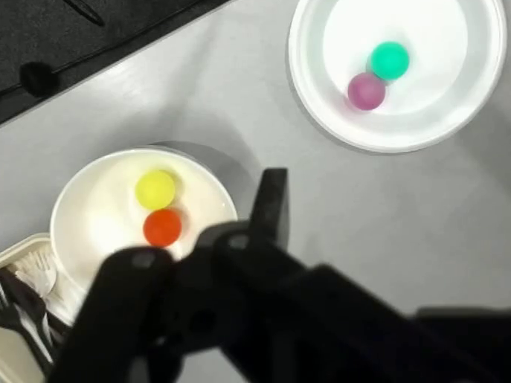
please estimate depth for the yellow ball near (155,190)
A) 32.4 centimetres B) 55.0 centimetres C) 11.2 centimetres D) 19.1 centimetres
B) 55.0 centimetres
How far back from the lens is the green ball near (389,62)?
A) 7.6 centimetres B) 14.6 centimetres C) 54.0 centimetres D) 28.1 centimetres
C) 54.0 centimetres
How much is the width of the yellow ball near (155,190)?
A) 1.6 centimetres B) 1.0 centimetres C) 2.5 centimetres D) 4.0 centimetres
D) 4.0 centimetres
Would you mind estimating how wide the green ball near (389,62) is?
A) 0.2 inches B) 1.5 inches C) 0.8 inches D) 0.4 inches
B) 1.5 inches
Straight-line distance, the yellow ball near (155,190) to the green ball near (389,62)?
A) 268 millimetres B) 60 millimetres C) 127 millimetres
A) 268 millimetres
